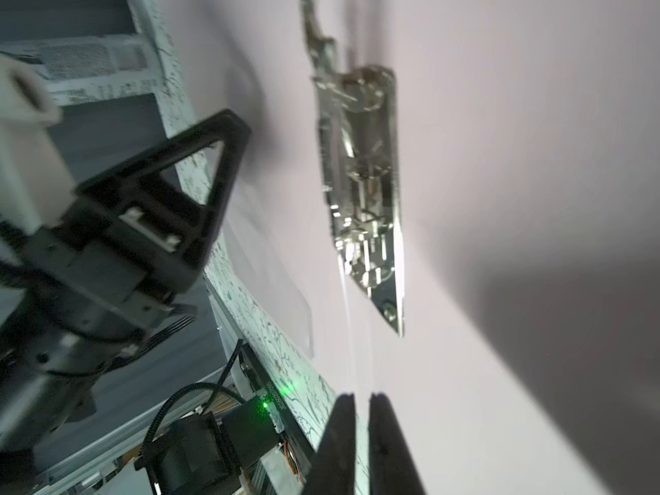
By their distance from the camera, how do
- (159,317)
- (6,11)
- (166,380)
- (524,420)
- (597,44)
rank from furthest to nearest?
(166,380), (6,11), (159,317), (524,420), (597,44)

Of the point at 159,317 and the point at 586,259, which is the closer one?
the point at 586,259

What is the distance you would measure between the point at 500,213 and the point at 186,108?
0.355 metres

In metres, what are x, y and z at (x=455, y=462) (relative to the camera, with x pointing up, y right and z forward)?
(-0.088, 0.056, 0.157)

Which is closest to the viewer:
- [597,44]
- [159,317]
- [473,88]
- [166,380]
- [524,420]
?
[597,44]

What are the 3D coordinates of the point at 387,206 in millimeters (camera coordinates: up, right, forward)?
(14, 21, 124)

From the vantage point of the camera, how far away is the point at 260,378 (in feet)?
1.610

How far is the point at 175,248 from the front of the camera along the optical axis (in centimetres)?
18.1

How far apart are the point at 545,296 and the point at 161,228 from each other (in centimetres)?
17.2

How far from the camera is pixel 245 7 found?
16.4cm

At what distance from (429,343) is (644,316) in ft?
0.268

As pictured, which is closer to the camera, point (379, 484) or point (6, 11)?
point (379, 484)

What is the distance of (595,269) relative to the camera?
0.237 feet

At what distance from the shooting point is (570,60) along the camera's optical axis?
0.186 ft

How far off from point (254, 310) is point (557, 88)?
1.286 ft

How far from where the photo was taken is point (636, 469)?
0.278 ft

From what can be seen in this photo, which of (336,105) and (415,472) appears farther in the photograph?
(336,105)

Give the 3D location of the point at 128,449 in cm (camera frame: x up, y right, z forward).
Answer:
(-36.4, -38.8, 75.9)

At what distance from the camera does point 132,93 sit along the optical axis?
38.4cm

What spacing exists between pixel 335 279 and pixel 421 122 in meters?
0.115

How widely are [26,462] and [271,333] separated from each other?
0.195 metres

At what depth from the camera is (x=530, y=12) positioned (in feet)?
0.192

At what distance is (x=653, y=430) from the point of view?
0.254ft
